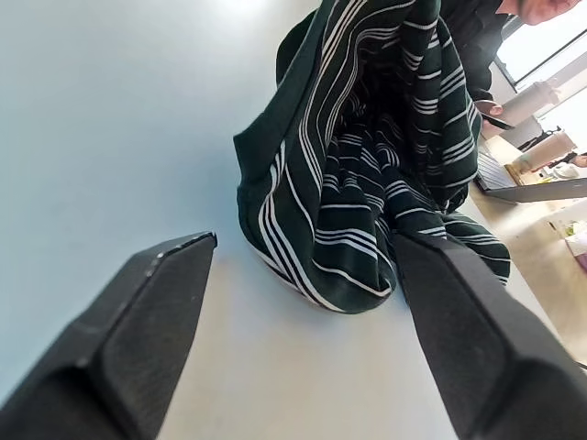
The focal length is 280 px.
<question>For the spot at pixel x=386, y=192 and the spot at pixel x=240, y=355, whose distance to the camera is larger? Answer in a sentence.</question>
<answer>Of the two, the spot at pixel x=386, y=192 and the spot at pixel x=240, y=355, the farther is the spot at pixel x=386, y=192.</answer>
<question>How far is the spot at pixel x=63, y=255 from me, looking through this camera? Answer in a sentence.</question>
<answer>In this image, the depth of the spot at pixel x=63, y=255 is roughly 9.4cm.</answer>
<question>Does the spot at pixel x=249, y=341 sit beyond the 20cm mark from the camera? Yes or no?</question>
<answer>No</answer>
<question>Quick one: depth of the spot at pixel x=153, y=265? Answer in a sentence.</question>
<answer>Along the camera's viewing axis, the spot at pixel x=153, y=265 is 6.6cm out.</answer>
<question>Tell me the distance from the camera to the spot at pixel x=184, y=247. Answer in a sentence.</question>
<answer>The spot at pixel x=184, y=247 has a depth from the camera of 8.0cm.</answer>
